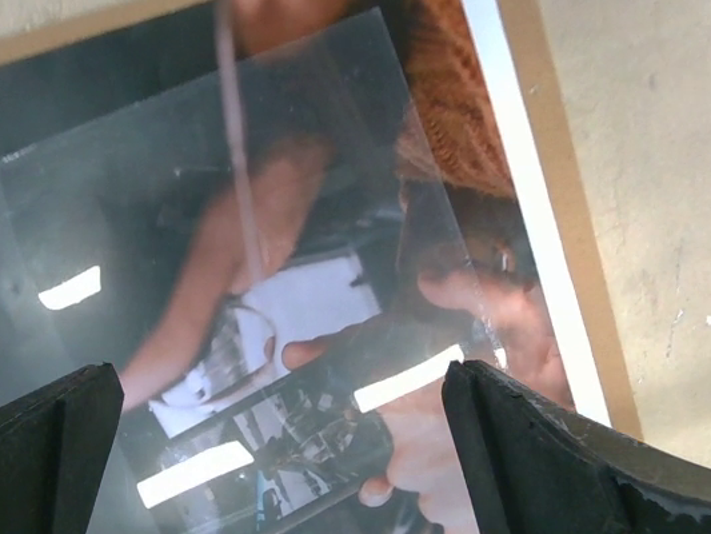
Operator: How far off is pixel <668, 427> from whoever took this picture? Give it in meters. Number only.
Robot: 0.337
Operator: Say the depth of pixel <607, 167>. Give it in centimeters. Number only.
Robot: 30.6
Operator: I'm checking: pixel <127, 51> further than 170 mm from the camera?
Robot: Yes.
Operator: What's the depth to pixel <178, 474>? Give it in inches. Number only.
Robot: 10.3
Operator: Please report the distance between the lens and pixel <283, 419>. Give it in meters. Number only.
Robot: 0.273
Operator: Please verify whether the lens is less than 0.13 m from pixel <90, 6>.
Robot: No.
